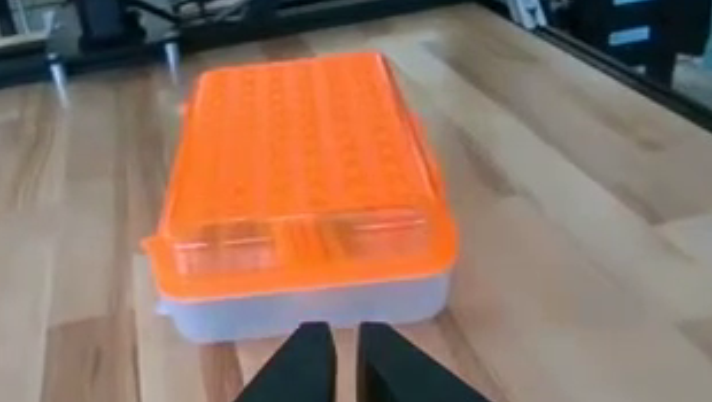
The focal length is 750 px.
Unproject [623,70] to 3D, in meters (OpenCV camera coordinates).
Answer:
(0.198, -0.097, 0.581)

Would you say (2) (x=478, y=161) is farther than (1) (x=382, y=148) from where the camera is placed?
Yes

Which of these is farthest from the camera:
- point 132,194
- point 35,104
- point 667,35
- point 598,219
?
point 667,35

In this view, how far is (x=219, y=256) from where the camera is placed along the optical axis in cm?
31.8

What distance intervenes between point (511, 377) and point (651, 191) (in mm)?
171

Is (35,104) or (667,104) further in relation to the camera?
(35,104)

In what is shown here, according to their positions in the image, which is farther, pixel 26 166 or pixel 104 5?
pixel 104 5

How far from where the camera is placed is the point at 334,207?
318 millimetres

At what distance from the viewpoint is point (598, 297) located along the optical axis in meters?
0.351

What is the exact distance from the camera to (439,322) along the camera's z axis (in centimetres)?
34.2

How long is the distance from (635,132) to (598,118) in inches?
1.15

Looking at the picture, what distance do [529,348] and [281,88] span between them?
21.2cm

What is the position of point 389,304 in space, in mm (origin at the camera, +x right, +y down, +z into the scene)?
(14, 46, 334)

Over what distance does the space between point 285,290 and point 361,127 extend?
0.108m

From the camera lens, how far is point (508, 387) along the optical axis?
0.998 feet

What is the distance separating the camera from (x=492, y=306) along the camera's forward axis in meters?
0.349

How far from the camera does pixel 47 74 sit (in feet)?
2.253

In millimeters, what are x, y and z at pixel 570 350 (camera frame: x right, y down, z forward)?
(90, 63, 321)

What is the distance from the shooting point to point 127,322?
1.167ft

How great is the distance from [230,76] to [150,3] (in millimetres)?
299

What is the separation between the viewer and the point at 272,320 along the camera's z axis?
1.094 ft

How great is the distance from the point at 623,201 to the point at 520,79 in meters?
0.188

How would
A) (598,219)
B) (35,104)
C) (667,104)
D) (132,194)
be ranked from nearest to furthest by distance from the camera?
1. (598,219)
2. (132,194)
3. (667,104)
4. (35,104)
